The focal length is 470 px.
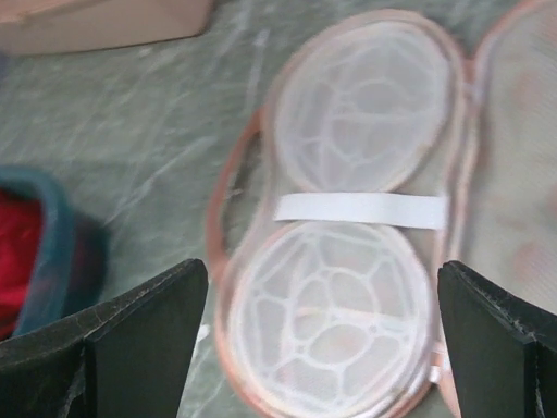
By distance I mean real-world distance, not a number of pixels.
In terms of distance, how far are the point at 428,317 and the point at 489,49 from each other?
19.9cm

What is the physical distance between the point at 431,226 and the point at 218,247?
19.7cm

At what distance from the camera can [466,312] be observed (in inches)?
4.39

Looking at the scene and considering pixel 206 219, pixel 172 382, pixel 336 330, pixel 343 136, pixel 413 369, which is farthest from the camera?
pixel 206 219

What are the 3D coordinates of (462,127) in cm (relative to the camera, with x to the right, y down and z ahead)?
(13.0, -5.7, 31.8)

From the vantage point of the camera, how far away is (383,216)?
326 mm

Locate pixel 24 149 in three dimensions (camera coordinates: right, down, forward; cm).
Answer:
(-33.3, -7.8, 67.0)

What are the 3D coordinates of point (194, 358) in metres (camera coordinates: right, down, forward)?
(-0.070, 0.126, 0.409)

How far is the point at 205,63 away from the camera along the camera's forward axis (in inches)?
20.50

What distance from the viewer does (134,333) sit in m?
0.10

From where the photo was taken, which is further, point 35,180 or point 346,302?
point 35,180

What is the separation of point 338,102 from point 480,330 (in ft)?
1.05

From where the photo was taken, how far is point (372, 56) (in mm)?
378

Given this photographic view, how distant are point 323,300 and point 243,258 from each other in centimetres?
7.6

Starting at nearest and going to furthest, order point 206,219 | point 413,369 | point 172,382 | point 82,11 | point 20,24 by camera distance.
point 172,382 < point 413,369 < point 206,219 < point 82,11 < point 20,24

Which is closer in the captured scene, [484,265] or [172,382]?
[172,382]

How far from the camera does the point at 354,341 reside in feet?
1.07

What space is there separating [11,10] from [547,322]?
0.62m

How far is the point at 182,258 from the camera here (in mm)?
452

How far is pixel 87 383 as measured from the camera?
0.09 m

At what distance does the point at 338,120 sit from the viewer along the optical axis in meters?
0.40
